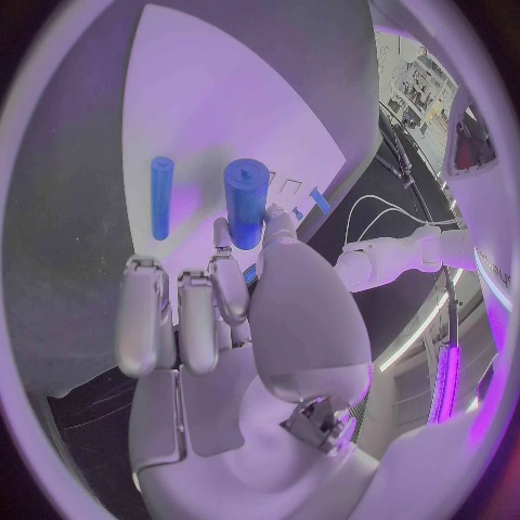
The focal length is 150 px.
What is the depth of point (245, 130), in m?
0.098
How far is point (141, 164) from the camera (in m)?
0.065
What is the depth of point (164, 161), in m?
0.071
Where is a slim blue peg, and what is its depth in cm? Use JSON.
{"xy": [160, 196], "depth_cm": 7.8}
